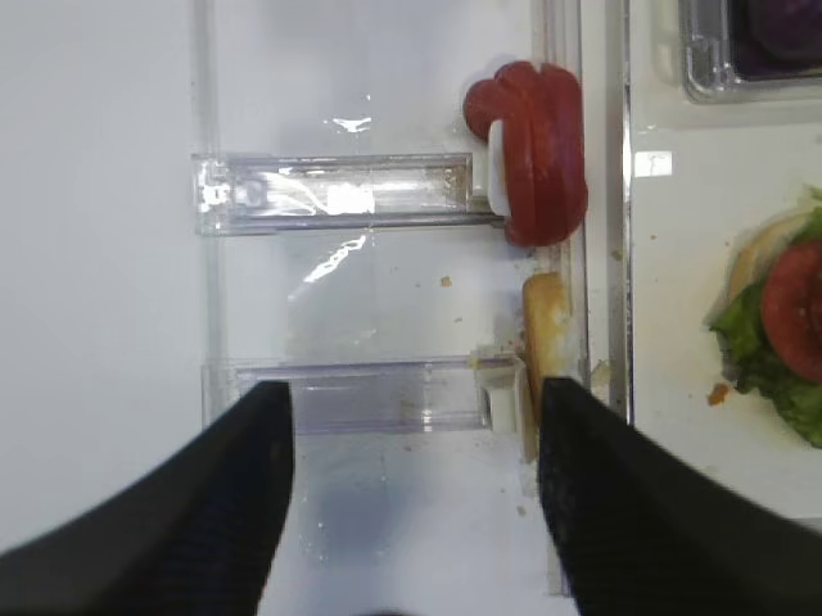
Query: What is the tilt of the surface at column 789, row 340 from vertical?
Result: 90°
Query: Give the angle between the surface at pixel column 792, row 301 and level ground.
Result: 1°
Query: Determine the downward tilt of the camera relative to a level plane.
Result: 86°
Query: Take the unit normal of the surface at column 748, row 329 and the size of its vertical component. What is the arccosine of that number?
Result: 53°
